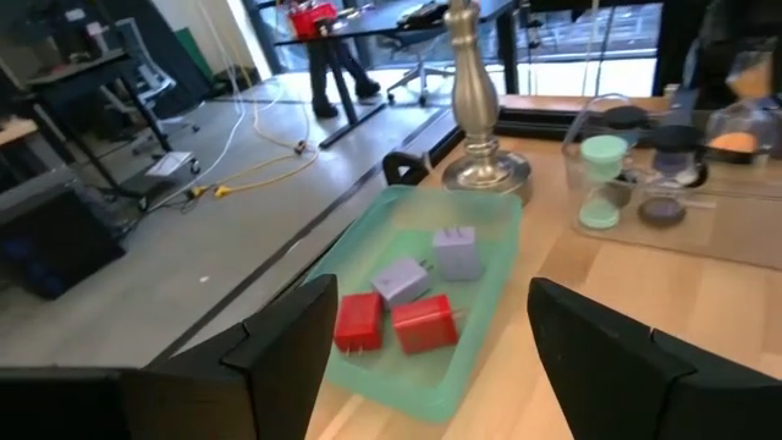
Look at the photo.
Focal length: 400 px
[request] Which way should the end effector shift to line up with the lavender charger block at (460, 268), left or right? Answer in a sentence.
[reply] The lavender charger block at (460, 268) is positioned to the gripper's right.
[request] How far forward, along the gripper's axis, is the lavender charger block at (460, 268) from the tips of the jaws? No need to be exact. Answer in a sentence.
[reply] For the fingertips to be even with the lavender charger block at (460, 268), the arm must advance 30 cm.
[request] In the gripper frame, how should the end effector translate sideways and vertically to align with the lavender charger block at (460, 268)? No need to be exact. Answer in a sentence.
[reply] Aligning the claw with the lavender charger block at (460, 268) in gripper coordinates takes 6 cm right and 14 cm down.
